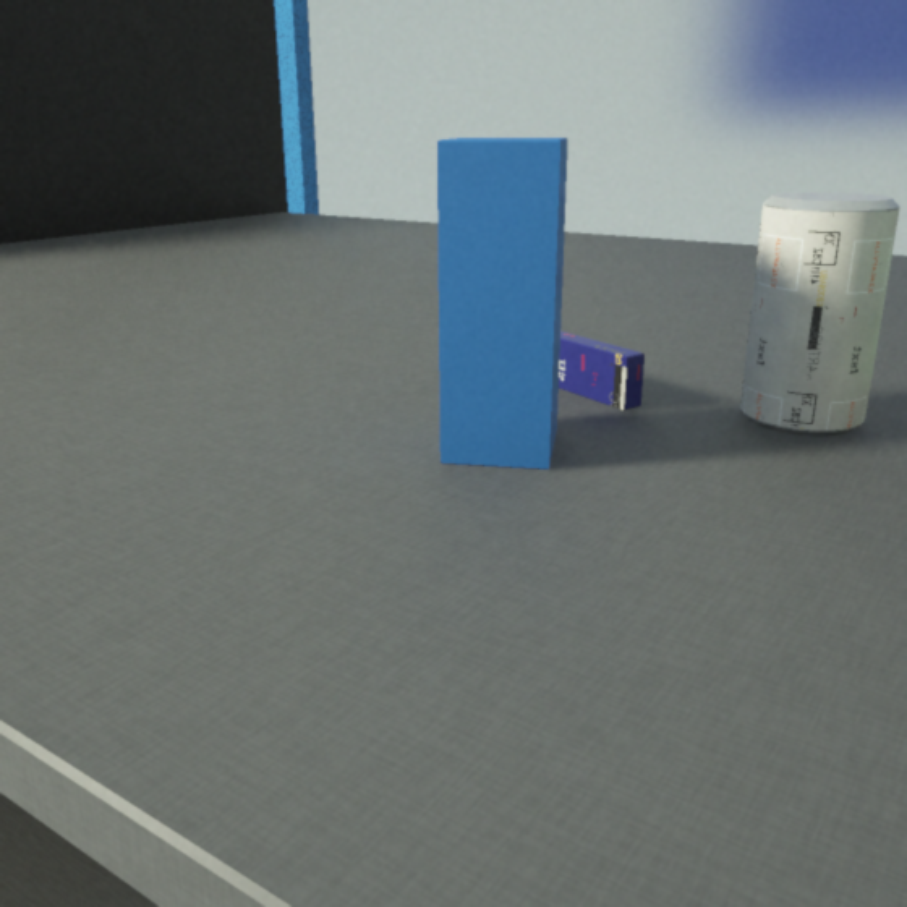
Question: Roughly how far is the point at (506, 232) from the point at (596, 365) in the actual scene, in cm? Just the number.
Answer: 16

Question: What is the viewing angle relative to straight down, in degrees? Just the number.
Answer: 70

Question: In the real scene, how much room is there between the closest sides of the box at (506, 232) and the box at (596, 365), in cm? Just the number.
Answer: 5

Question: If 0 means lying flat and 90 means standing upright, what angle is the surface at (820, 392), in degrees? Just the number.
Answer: 90

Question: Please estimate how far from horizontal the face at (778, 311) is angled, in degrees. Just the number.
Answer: 90

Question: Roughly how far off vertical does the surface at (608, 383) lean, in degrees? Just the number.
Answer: 0

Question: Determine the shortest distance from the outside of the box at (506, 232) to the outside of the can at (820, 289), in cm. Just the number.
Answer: 11

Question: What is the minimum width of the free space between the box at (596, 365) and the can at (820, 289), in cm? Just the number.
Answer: 6

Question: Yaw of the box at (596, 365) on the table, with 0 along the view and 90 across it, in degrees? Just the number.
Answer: 35

